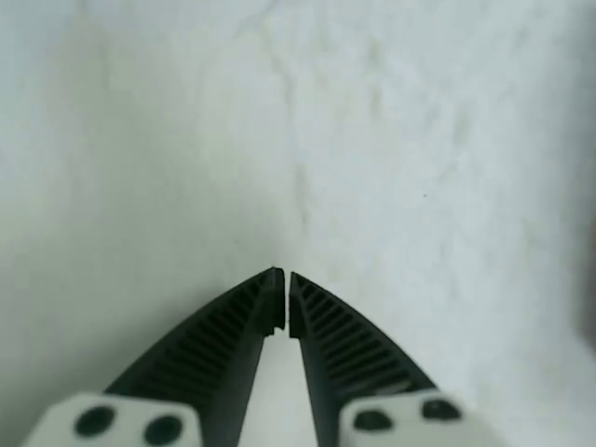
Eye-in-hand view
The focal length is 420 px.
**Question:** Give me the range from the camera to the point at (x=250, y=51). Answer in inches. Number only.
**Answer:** 6.2

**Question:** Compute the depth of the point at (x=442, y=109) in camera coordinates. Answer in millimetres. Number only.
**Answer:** 158

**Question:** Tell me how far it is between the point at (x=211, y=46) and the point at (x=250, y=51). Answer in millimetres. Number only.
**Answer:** 14

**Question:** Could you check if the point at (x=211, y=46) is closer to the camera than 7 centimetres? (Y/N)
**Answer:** N

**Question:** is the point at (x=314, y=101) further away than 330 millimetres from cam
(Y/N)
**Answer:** N

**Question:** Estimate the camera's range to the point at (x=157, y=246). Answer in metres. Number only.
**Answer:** 0.141

